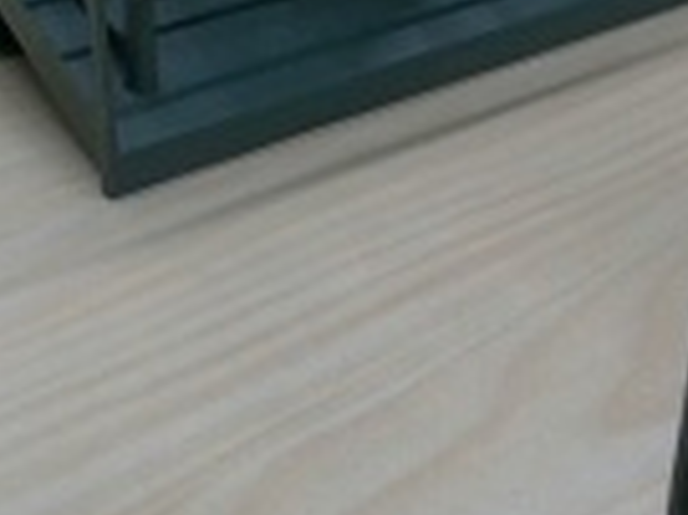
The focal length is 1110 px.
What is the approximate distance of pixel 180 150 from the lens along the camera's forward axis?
27.9 cm

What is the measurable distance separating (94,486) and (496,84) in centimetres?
19.2

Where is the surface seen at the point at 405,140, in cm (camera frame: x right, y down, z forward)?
(1.5, -3.2, 31.3)

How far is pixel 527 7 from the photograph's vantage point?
344 millimetres

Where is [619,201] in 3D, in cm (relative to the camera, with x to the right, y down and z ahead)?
(6.9, -1.4, 29.9)

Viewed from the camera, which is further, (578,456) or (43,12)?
(43,12)

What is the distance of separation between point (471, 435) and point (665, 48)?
0.642ft

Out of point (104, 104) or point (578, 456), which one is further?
point (104, 104)

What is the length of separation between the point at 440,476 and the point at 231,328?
0.186ft

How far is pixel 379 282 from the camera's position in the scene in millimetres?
261

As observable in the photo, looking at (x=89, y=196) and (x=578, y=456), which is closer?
(x=578, y=456)

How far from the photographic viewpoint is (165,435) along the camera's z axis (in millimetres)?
215

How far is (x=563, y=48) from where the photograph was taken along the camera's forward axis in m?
0.364

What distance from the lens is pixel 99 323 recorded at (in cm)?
23.8

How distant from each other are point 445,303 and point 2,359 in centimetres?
10.0

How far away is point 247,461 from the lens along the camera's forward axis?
0.212 meters

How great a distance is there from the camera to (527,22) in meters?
0.342

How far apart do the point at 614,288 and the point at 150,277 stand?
10.8 cm

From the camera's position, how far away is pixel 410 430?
0.735 ft

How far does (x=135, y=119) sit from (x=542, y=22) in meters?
0.136

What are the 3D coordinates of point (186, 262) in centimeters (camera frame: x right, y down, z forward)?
(-3.8, 0.1, 25.9)
